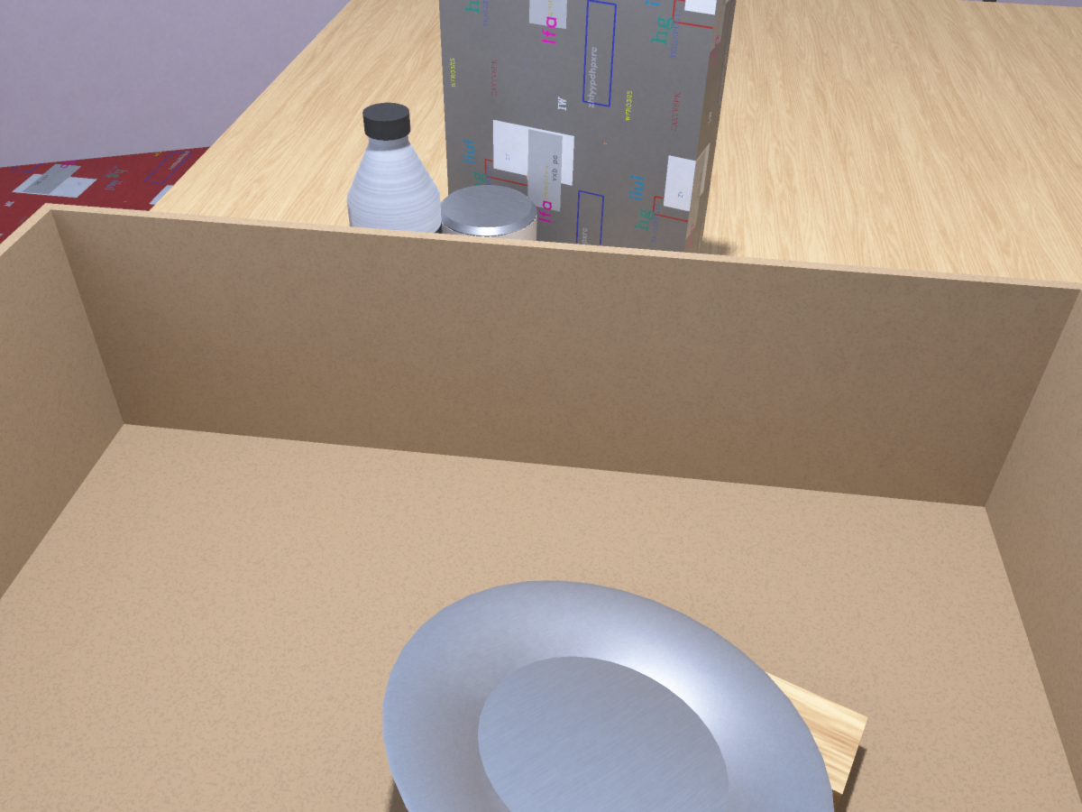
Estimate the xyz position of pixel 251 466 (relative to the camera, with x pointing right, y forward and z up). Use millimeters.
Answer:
(-194, 643, -41)

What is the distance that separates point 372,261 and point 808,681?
340 millimetres

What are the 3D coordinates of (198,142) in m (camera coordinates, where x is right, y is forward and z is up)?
(-0.995, 2.791, 0.767)

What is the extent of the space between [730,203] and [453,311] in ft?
1.523

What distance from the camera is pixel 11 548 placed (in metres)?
0.560

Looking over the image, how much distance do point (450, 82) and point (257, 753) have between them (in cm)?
48.1

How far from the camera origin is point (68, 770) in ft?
1.554

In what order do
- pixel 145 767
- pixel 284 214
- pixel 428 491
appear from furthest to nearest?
pixel 284 214 > pixel 428 491 > pixel 145 767

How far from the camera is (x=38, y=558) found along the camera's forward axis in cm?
57.8

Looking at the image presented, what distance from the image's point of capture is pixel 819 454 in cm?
61.4

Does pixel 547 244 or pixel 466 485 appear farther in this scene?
pixel 466 485

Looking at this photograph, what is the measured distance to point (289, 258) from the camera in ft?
1.867

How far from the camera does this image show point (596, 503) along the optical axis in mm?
622

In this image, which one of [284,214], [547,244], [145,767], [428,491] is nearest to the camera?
[145,767]

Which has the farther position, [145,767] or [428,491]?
[428,491]

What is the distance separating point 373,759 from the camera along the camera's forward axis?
0.481m

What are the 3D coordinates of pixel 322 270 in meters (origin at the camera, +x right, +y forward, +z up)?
(-0.130, 0.571, 0.081)

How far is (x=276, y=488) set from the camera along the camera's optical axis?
62.7cm

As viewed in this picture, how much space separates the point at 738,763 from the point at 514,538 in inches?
8.03

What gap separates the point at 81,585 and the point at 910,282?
50.4 centimetres

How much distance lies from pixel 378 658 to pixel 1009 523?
15.14 inches

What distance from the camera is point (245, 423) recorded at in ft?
2.163
